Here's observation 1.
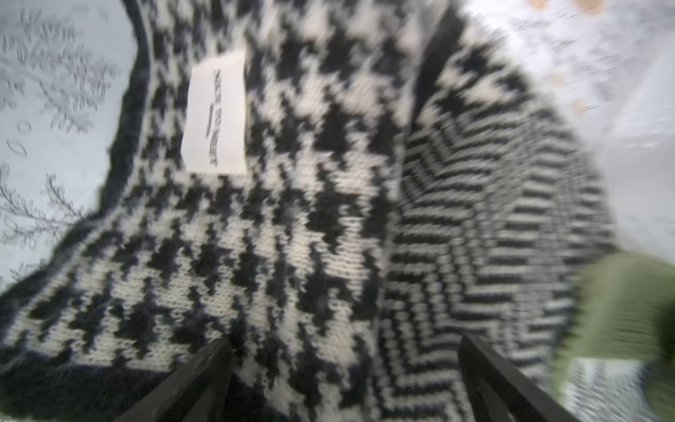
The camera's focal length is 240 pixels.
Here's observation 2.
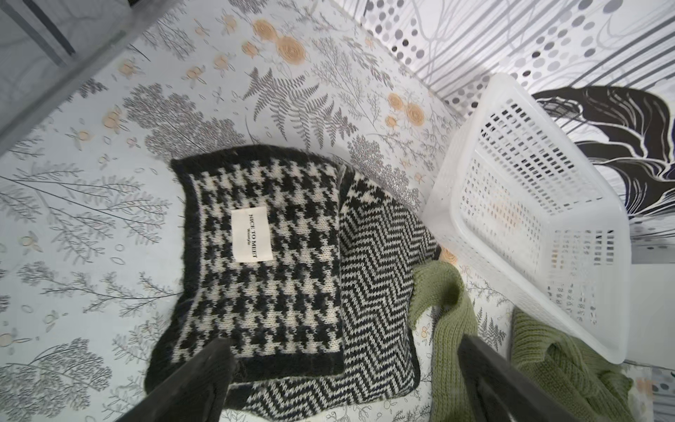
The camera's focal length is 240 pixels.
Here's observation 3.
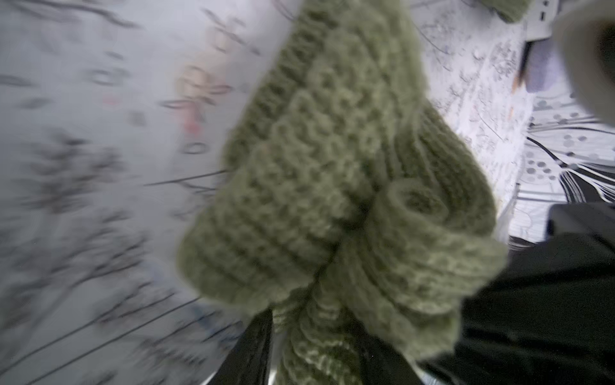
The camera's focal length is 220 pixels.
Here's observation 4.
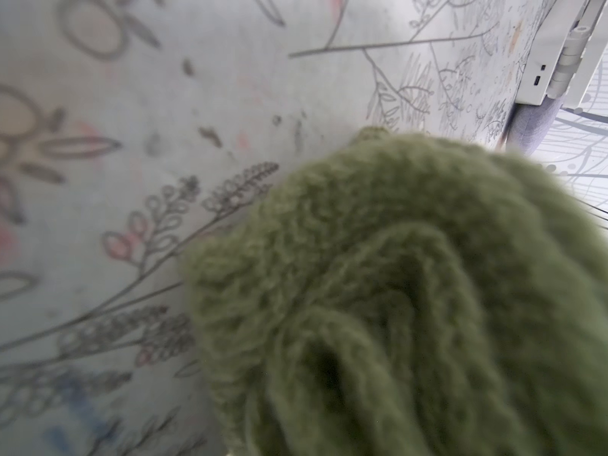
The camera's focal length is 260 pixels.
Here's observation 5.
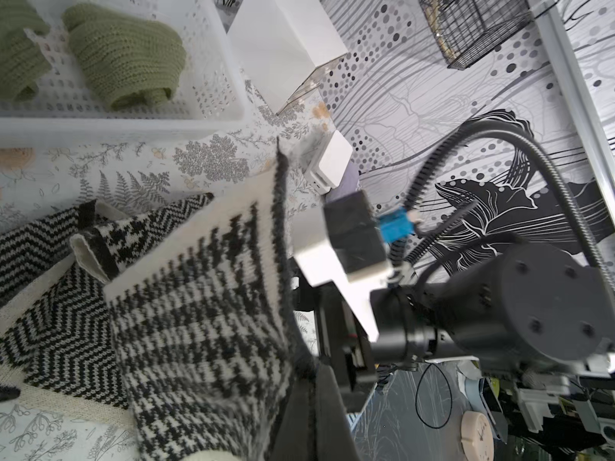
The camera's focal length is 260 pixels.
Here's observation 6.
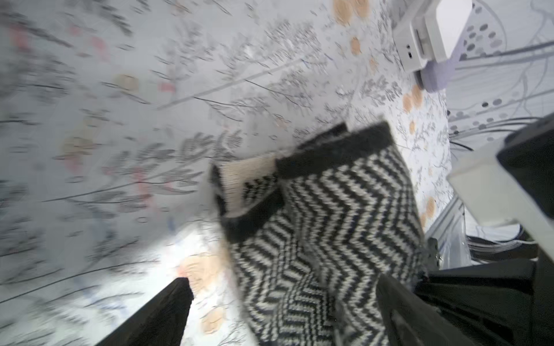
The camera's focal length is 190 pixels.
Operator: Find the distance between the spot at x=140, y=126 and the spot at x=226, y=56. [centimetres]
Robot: Around 7.7 centimeters.
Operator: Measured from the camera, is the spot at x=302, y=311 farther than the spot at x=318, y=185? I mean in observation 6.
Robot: yes
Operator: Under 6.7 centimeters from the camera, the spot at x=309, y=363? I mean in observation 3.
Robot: no
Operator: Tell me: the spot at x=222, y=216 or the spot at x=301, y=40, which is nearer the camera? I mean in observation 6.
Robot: The closer one is the spot at x=222, y=216.
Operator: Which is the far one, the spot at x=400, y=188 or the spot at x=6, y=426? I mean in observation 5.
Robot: The spot at x=400, y=188 lies farther out.
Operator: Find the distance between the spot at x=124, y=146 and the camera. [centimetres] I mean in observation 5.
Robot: It's 37.6 centimeters away.
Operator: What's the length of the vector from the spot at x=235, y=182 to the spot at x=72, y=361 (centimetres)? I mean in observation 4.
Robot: Best guess: 3.8 centimeters.
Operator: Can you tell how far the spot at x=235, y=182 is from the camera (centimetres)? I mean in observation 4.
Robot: The depth is 5.2 centimeters.
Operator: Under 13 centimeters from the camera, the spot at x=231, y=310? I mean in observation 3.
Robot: yes
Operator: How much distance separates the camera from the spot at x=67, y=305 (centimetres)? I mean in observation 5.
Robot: 28.9 centimeters, roughly.
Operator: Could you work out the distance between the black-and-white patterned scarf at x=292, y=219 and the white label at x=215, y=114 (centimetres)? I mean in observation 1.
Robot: I'd say 6.3 centimeters.
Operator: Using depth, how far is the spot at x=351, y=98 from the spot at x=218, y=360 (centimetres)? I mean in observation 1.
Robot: ~9.5 centimeters
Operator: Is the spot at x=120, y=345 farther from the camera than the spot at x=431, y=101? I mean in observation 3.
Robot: no
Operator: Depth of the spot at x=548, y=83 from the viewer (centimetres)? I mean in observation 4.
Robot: That's 25.5 centimeters.
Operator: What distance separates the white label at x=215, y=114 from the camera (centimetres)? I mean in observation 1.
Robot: The white label at x=215, y=114 sits about 10.6 centimeters away.
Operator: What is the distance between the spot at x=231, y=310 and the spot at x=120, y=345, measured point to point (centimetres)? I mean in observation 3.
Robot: Somewhere around 3.3 centimeters.
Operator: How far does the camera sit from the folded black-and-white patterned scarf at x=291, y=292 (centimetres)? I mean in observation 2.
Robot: It's 21.8 centimeters away.
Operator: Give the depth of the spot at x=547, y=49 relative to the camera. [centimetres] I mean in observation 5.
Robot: The depth is 47.7 centimeters.
